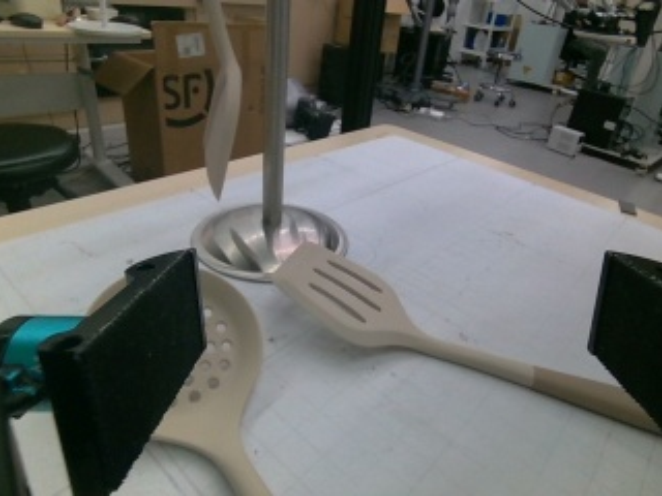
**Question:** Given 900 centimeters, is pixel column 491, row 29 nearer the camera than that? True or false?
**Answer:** true

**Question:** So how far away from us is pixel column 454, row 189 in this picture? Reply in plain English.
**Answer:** From the viewpoint of this photo, pixel column 454, row 189 is 59.8 centimeters away.

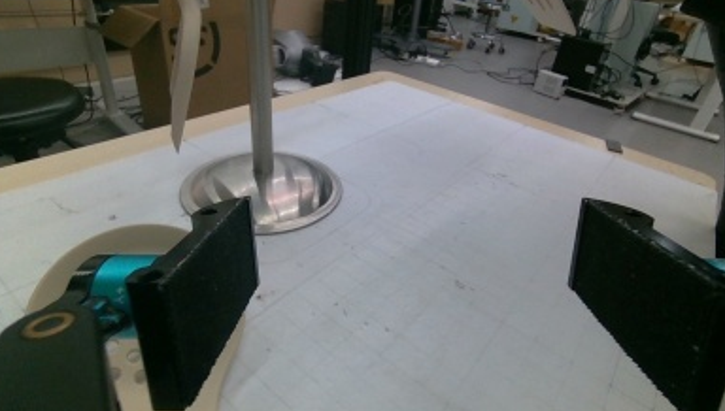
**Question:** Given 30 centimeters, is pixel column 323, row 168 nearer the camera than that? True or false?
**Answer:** false

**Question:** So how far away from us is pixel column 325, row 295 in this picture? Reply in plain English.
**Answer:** From the viewpoint of this photo, pixel column 325, row 295 is 29.0 centimeters away.

